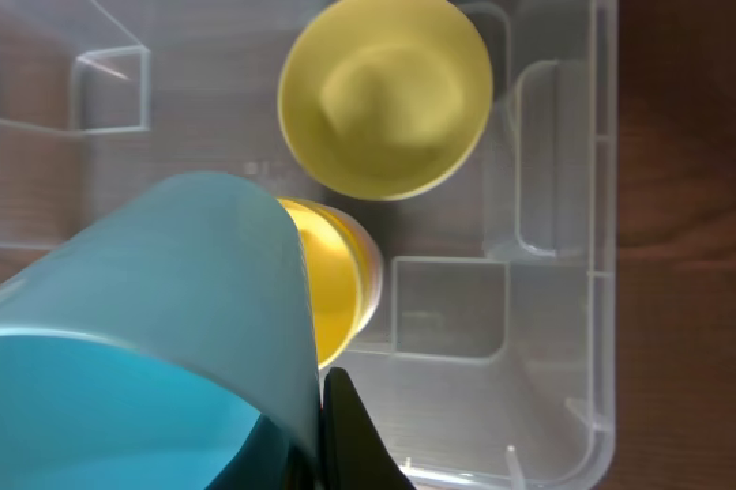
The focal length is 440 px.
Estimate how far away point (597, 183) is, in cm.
27.9
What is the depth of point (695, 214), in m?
0.265
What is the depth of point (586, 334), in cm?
28.1
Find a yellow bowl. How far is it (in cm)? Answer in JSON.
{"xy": [386, 87], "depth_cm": 28.3}
